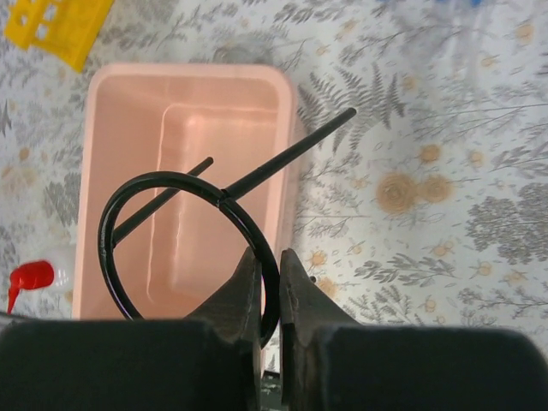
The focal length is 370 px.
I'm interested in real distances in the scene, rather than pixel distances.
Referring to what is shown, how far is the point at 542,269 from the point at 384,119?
22.5 cm

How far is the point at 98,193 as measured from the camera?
0.387 metres

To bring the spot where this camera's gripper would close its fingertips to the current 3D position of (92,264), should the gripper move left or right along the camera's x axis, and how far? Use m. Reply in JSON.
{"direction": "left", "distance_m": 0.191}

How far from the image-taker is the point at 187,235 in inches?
19.86

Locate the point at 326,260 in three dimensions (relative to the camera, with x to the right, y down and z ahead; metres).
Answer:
(0.063, 0.066, 0.444)

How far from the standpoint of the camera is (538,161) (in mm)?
369

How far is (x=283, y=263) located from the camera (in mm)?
122

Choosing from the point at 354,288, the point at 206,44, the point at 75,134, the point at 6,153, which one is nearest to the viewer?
the point at 354,288

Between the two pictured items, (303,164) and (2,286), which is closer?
(303,164)

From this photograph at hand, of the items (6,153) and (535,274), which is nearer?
(535,274)

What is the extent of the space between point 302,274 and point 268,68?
23.7 centimetres

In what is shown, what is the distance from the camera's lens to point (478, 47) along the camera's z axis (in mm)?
383

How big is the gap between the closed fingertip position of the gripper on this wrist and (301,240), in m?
0.306

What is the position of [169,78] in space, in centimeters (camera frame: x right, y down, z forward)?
(-9.8, -11.9, 34.6)

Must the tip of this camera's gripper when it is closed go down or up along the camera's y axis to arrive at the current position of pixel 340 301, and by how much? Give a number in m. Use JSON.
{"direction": "down", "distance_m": 0.095}

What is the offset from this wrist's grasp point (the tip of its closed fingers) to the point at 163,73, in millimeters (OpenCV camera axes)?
(-100, -140, 188)

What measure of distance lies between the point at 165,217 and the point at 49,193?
23.9 cm

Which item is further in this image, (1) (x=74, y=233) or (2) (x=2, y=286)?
(2) (x=2, y=286)

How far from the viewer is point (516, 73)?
37.3cm

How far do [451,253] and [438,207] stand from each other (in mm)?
52

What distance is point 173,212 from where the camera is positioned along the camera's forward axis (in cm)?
49.8

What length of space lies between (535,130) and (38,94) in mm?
682

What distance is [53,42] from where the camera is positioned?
1.793 ft

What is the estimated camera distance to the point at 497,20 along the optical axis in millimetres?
376

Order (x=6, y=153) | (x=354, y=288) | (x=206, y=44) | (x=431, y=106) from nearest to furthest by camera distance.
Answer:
1. (x=431, y=106)
2. (x=354, y=288)
3. (x=206, y=44)
4. (x=6, y=153)

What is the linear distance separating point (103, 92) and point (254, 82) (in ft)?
0.532

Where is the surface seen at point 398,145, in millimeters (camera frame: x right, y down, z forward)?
(139, -67, 412)
